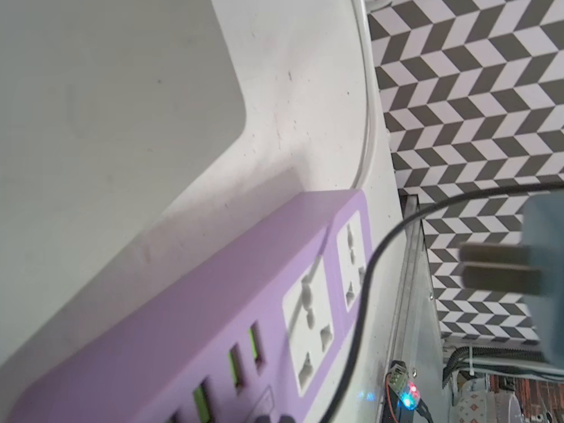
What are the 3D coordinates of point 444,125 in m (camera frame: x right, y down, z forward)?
(0.171, -0.087, 0.424)

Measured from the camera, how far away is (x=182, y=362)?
0.074 meters

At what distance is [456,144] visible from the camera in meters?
0.433

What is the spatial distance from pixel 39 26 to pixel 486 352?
0.723 meters

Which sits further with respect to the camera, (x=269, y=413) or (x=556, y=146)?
(x=556, y=146)

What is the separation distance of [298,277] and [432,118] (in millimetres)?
357

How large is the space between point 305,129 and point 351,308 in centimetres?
9.4

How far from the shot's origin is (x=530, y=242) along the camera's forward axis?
9.5 centimetres

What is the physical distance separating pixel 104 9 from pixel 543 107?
42.2 cm

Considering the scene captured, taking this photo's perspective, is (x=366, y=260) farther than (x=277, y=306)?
Yes

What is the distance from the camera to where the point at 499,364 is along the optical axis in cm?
61.8

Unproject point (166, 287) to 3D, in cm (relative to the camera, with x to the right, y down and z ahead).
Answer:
(-3.2, 2.0, 10.3)

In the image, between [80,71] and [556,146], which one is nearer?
[80,71]

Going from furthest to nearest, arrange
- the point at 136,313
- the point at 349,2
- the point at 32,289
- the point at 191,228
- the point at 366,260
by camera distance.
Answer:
1. the point at 349,2
2. the point at 366,260
3. the point at 191,228
4. the point at 136,313
5. the point at 32,289

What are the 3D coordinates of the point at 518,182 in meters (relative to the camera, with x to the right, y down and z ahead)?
(0.256, -0.031, 0.442)

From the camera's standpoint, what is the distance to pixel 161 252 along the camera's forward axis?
0.329 feet

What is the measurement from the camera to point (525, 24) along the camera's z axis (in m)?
0.340

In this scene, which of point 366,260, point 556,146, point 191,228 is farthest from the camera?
point 556,146

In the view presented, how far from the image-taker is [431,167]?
46.2 cm

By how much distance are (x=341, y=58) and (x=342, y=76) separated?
1.3 cm

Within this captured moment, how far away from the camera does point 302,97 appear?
208 mm

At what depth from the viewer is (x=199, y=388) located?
0.076 m

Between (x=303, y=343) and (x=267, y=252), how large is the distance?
0.028 metres
